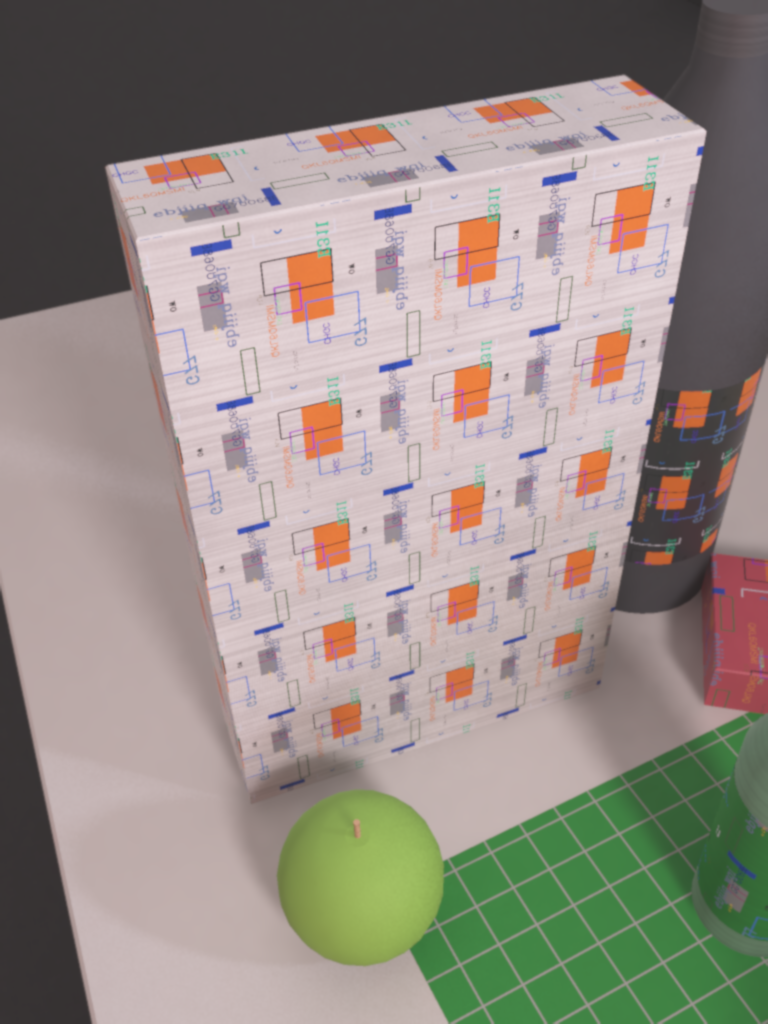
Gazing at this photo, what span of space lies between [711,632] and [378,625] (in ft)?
0.651

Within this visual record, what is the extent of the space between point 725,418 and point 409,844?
0.248 m

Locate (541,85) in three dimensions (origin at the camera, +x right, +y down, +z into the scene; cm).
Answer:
(41.2, -111.6, 272.3)

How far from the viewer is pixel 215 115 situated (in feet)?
8.625

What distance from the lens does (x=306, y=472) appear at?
1.244 ft

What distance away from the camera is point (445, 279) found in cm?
34.6

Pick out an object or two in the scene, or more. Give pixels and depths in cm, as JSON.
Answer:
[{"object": "box", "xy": [409, 405], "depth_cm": 37.6}]

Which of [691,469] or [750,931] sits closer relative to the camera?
[750,931]

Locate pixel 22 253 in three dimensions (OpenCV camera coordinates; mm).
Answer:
(-742, -530, 2135)

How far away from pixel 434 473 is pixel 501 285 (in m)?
0.081

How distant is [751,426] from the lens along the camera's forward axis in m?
0.708

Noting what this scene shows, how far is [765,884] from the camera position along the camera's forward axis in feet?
1.335

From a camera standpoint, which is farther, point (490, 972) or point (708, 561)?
point (708, 561)

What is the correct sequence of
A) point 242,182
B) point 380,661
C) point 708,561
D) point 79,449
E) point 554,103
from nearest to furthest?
1. point 242,182
2. point 554,103
3. point 380,661
4. point 708,561
5. point 79,449

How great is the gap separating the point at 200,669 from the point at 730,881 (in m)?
0.287

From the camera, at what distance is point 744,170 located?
1.385ft

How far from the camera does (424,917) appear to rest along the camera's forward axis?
0.420 metres

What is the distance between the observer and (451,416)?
387 mm
